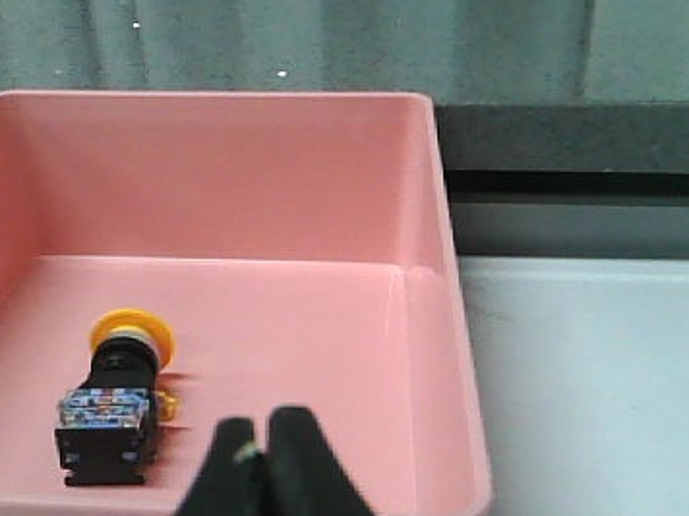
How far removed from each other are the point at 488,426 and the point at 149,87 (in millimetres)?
267

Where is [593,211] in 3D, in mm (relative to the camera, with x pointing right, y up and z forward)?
(135, 26, 529)

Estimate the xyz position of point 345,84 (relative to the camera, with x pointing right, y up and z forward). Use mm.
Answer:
(1, 99, 534)

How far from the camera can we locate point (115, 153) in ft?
1.666

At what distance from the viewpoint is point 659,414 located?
0.419m

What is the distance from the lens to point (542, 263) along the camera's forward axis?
0.540 metres

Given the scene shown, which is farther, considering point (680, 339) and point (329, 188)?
point (329, 188)

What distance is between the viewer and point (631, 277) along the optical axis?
52.8 centimetres

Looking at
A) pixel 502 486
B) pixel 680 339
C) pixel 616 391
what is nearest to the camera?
pixel 502 486

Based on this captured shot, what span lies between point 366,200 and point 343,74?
85 millimetres

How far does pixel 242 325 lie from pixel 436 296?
14.5cm

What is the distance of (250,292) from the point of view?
0.504 metres

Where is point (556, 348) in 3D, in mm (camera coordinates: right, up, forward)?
(100, -43, 463)

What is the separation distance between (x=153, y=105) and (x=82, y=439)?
205mm

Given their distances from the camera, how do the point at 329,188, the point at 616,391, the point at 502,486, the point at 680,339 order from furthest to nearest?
the point at 329,188 → the point at 680,339 → the point at 616,391 → the point at 502,486

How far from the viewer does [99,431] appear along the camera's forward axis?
355mm

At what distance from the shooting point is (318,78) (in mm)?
544

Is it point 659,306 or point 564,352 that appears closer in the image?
point 564,352

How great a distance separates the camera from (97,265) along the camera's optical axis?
0.527m

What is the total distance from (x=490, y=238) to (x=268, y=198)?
0.129 meters

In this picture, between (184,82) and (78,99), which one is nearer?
(78,99)

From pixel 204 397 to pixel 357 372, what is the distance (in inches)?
2.82

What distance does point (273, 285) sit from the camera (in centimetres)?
51.0
